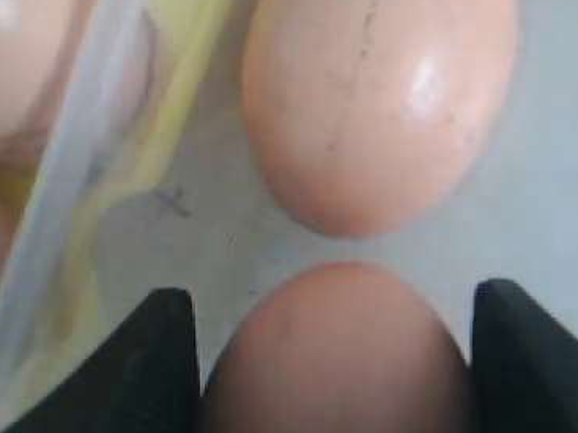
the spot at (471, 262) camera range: 0.15 m
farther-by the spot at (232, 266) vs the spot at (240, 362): 0.05 m
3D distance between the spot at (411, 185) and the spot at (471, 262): 0.04 m
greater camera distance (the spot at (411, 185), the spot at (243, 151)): the spot at (243, 151)
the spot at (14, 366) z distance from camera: 0.13 m
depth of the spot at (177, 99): 0.13 m
